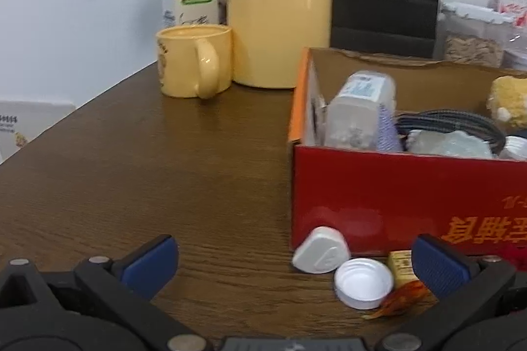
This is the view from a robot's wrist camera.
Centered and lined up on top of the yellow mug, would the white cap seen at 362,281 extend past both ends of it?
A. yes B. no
B.

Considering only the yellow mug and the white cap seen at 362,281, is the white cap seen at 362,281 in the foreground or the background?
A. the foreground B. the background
A.

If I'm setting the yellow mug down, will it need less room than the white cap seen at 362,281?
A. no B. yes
A.

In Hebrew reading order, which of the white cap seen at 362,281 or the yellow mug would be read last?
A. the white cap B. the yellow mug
B.

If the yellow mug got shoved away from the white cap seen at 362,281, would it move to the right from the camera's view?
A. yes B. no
B.

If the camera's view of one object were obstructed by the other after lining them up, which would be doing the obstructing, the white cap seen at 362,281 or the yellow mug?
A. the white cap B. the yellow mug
A.

